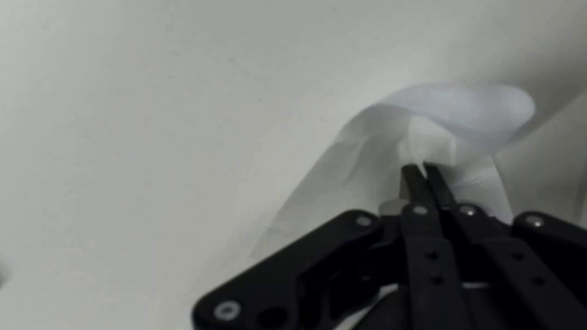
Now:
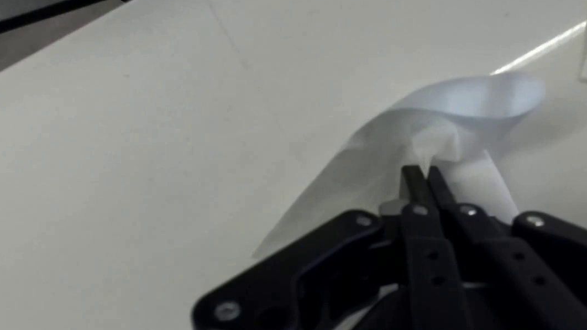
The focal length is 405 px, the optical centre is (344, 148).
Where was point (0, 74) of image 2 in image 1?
out of view
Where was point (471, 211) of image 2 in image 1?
on the gripper
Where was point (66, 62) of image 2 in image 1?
out of view
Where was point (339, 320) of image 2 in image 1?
on the gripper
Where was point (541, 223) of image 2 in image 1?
on the gripper
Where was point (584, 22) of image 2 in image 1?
out of view
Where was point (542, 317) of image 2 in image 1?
on the gripper
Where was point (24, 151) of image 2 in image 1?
out of view
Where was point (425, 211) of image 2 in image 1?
on the gripper
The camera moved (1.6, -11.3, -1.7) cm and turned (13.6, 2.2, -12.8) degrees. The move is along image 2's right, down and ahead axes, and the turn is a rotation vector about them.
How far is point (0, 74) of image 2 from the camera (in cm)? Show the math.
Same point in image 1: out of view, so can't triangulate
Estimated depth ≈ 16.3 cm
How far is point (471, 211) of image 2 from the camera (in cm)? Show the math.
Same point in image 1: it moves with the camera, so can't triangulate
Estimated depth ≈ 12.6 cm
